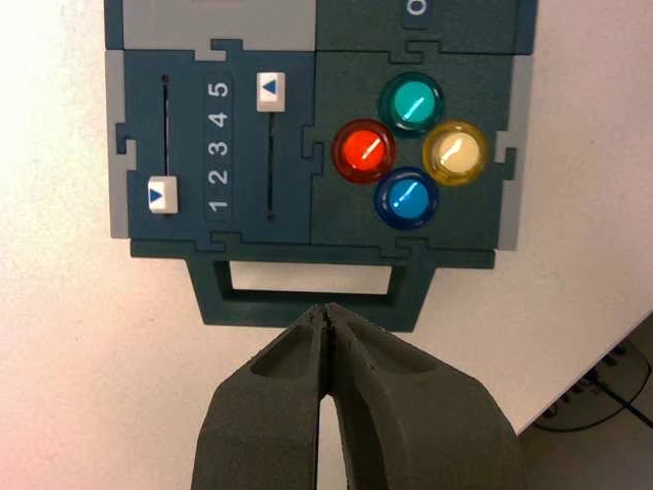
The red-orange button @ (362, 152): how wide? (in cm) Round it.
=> ~3 cm
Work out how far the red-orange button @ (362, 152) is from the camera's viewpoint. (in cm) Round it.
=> ~23 cm
